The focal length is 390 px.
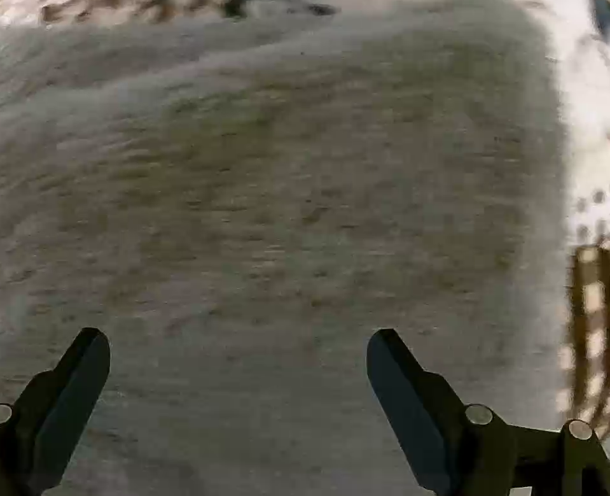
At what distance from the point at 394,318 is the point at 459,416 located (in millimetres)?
76

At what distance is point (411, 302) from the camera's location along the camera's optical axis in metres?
0.15

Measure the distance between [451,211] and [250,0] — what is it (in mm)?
135

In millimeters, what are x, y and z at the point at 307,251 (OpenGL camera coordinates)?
(1, -2, -156)

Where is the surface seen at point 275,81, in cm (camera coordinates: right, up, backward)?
(-1.1, 7.0, -15.5)

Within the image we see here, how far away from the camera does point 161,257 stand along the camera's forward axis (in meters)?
0.16

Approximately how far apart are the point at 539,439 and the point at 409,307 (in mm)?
86

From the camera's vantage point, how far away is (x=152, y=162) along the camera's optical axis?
6.15 inches

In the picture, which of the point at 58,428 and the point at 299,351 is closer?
the point at 58,428

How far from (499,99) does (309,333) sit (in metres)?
0.13

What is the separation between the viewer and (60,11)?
16.2 cm

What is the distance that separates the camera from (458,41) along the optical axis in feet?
0.51

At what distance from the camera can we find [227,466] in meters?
0.15

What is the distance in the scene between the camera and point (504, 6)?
6.21 inches

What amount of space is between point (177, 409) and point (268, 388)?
4.1cm

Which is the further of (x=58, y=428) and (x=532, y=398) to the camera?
(x=532, y=398)

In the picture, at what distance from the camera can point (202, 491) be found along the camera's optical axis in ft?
0.48

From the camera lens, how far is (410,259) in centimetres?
15.5

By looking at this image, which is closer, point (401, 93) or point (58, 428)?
point (58, 428)

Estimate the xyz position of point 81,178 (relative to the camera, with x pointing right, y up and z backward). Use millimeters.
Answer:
(-102, 31, -157)

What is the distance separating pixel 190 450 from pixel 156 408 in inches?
0.94
